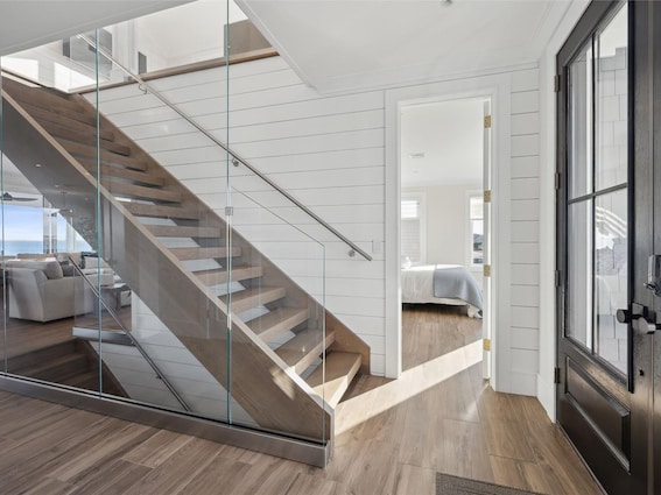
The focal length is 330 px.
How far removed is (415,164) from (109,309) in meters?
5.33

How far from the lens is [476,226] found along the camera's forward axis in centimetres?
753

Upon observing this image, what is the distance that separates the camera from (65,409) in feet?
7.53

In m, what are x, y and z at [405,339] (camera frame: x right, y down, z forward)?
(0.87, 1.07, 3.74)

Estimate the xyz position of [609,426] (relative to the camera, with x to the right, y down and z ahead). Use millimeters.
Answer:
(1177, 757, 1320)

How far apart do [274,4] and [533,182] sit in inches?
81.0

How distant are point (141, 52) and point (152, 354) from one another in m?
2.13

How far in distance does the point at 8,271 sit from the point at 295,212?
96.8 inches

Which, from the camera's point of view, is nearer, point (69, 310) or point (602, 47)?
point (602, 47)

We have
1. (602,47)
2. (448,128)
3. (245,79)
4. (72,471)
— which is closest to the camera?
(602,47)

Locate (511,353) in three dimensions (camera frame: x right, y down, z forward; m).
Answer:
(1.36, 0.80, 2.38)

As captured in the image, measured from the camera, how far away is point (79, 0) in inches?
71.6

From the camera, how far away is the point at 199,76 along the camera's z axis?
2428 millimetres

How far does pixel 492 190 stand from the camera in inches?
95.4

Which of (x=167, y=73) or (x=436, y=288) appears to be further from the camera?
(x=436, y=288)

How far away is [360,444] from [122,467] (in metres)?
1.21

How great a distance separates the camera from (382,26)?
205 centimetres

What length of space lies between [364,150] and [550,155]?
4.38 feet

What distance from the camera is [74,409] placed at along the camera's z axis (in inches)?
90.3

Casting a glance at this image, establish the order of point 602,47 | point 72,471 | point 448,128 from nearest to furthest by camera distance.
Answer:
point 602,47
point 72,471
point 448,128

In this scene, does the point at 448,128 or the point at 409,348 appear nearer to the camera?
the point at 409,348

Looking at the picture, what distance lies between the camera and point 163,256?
6.84 feet

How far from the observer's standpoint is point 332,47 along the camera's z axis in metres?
2.29
